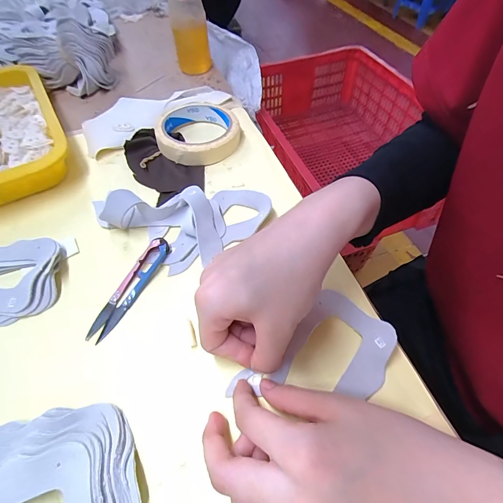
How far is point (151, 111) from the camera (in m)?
0.431
